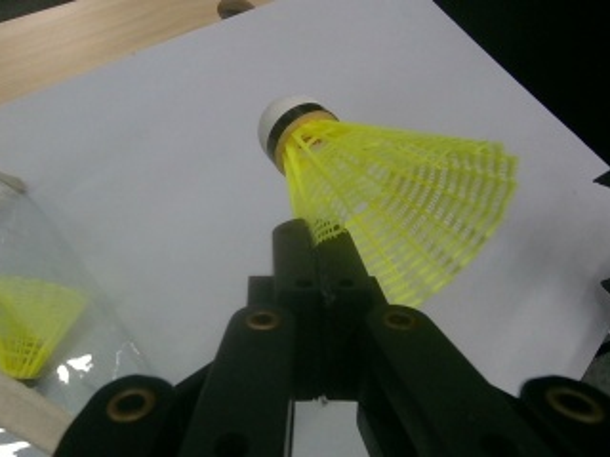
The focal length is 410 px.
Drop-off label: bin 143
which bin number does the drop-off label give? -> bin 143
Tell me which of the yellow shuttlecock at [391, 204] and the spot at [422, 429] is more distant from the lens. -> yellow shuttlecock at [391, 204]
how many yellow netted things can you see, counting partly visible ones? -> two
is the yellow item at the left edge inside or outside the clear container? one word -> inside
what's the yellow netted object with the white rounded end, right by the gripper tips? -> a plastic shuttlecock
